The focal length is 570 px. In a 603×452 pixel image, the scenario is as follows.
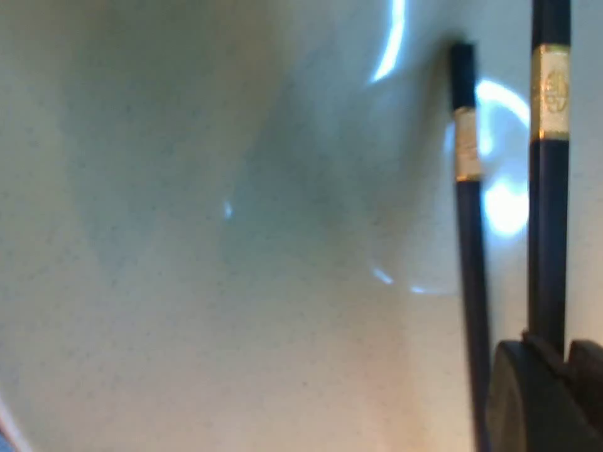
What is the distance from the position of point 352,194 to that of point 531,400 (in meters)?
0.11

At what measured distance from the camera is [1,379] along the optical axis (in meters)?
0.12

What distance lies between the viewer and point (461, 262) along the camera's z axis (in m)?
0.19

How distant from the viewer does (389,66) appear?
178mm

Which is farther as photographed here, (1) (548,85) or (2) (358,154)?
(2) (358,154)

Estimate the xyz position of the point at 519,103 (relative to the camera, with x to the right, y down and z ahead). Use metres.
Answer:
(0.071, -0.040, 0.182)

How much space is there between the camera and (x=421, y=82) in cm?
18.0

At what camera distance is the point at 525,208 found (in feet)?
0.63

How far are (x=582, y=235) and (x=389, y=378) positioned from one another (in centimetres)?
8.5

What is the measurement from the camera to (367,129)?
0.601 feet

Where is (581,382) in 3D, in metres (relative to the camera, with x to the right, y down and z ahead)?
(0.047, 0.026, 0.093)

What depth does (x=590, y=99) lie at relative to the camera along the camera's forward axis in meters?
0.18

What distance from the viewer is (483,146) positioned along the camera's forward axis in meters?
0.19

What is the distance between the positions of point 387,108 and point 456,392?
0.350 ft

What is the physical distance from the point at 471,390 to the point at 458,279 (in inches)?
1.65

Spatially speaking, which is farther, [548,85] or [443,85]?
[443,85]

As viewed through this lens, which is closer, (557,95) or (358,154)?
(557,95)

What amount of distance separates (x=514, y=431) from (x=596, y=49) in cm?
14.4

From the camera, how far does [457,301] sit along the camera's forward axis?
20.1 cm

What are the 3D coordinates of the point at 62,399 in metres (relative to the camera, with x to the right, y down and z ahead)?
(-0.055, 0.040, 0.135)

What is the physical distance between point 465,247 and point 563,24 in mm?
87
